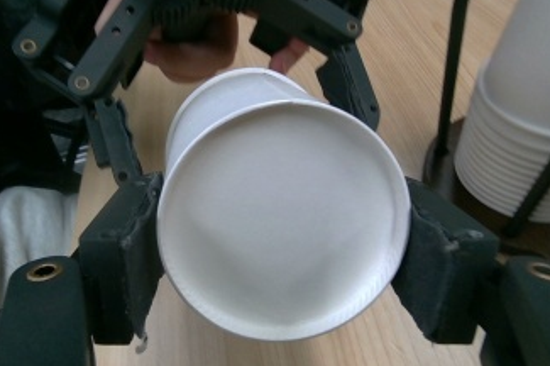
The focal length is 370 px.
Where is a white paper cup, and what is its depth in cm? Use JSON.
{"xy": [283, 209], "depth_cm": 8.2}
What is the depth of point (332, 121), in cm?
7.8
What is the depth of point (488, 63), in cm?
17.7
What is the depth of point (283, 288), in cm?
8.4
